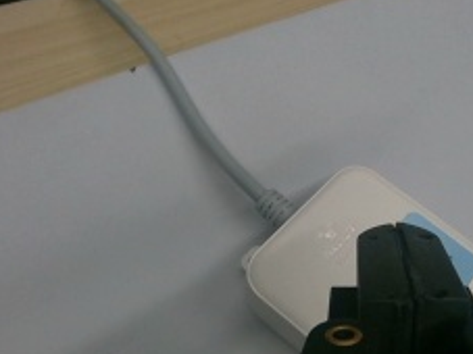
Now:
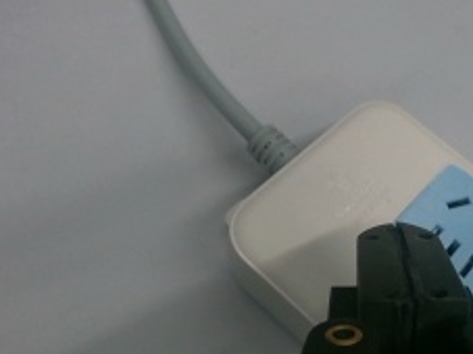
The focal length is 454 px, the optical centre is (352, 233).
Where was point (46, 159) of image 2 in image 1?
[99, 224]
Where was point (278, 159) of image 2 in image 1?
[279, 215]
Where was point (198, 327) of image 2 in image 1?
[225, 350]
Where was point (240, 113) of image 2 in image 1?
[248, 179]
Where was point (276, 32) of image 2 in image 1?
[271, 106]
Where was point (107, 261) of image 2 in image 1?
[151, 302]
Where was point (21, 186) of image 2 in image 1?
[82, 247]
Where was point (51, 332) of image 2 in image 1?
out of view
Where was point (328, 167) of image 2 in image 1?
[318, 222]
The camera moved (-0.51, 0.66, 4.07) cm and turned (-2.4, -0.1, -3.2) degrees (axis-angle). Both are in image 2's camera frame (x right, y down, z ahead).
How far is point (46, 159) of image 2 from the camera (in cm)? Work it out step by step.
Same point in image 1: (99, 224)
Lens distortion: small
With the camera's turn undone = (99, 224) rotated by (2.4, 0.1, 3.2) degrees = (101, 191)
Parallax in x = 101 - 46 = 55 px
Pixels from centre = 101 - 352 = -251 px
Depth = (focal length * move right - pixels from centre * move ahead) / parallax = (454 * (-0.51) - (-251) * 4.07) / 55 = (-231.54 - (-1021.57)) / 55 = 790.03 / 55 = 14.4 cm
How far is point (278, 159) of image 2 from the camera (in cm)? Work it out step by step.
Same point in image 1: (279, 215)
Lens distortion: small
With the camera's turn undone = (279, 215) rotated by (2.4, 0.1, 3.2) degrees = (281, 192)
Parallax in y = 192 - 159 = 33 px
Pixels from centre = 192 - 233 = -41 px
Depth = (focal length * move down - pixels from centre * move ahead) / parallax = (454 * 0.66 - (-41) * 4.07) / 33 = (299.64 - (-166.87)) / 33 = 466.51 / 33 = 14.1 cm
